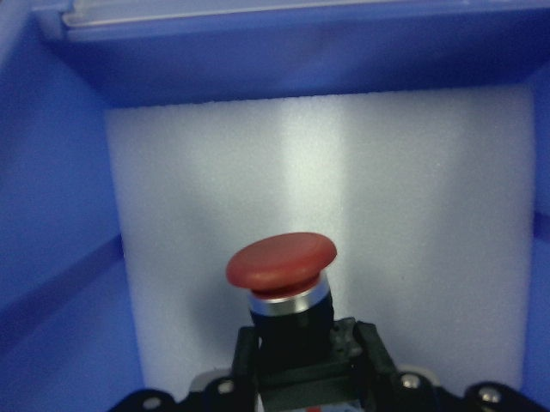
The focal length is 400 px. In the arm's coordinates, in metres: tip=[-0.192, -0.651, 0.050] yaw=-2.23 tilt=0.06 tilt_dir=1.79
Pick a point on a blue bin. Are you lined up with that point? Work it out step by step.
Blue bin: pixel (70, 358)
Going straight down, the gripper lands at: (307, 352)
Error right in the image ≈ -0.084 m
Error up in the image ≈ 0.010 m
Image right, in the arm's axes = (cos(yaw), sin(yaw)) = (cos(-2.23), sin(-2.23)) = (-0.612, -0.790)
Image up, in the arm's axes = (-sin(yaw), cos(yaw)) = (0.790, -0.612)
Move = error right × image right + error up × image up = -0.084 × (-0.612, -0.790) + 0.010 × (0.790, -0.612) = (0.059, 0.060) m
New position = tip + move = (-0.192, -0.651) + (0.059, 0.060) = (-0.133, -0.591) m
Distance to move = √(0.059² + 0.060²) = 0.084 m
Lined up (within 0.02 m)? 0.084 ≥ 0.02, so no
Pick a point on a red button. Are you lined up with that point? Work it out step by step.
Red button: pixel (281, 265)
Going straight down, the gripper lands at: (307, 352)
Error right in the image ≈ -0.009 m
Error up in the image ≈ 0.041 m
Image right, in the arm's axes = (cos(yaw), sin(yaw)) = (cos(-2.23), sin(-2.23)) = (-0.612, -0.790)
Image up, in the arm's axes = (-sin(yaw), cos(yaw)) = (0.790, -0.612)
Move = error right × image right + error up × image up = -0.009 × (-0.612, -0.790) + 0.041 × (0.790, -0.612) = (0.038, -0.018) m
New position = tip + move = (-0.192, -0.651) + (0.038, -0.018) = (-0.154, -0.669) m
Distance to move = √(0.038² + (-0.018)²) = 0.042 m
Lined up (within 0.02 m)? 0.042 ≥ 0.02, so no
